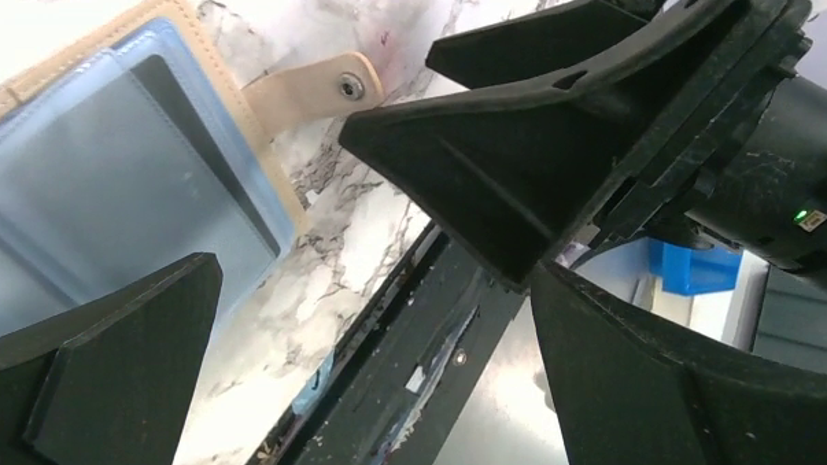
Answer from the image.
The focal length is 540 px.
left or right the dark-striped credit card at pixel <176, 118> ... Left
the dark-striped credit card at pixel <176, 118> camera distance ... 0.16 metres
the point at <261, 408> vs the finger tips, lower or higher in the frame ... Lower
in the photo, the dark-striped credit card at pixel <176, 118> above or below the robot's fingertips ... Above
